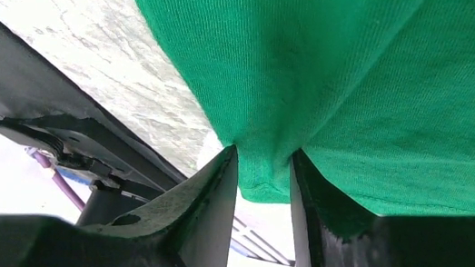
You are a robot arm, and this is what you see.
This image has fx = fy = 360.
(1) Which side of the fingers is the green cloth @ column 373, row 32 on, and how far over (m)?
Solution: right: 0.028 m
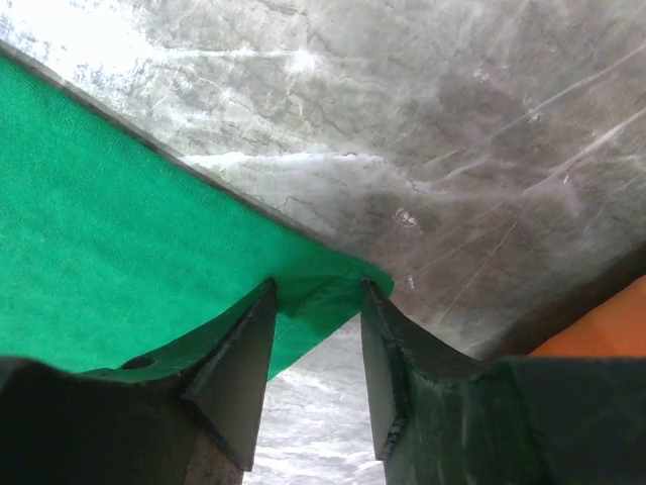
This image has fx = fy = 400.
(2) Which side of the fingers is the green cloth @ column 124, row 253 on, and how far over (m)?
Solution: left: 0.068 m
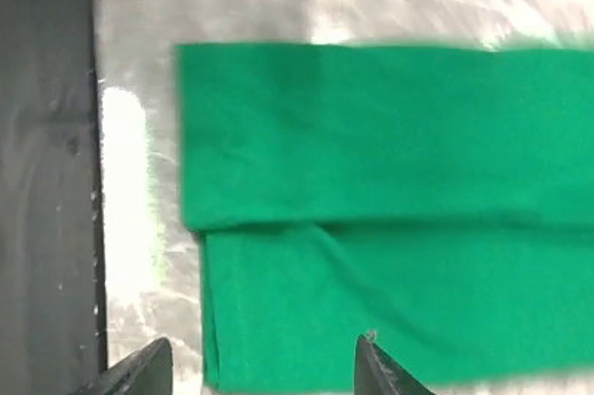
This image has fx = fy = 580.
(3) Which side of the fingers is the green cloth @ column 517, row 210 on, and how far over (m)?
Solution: right: 0.137 m
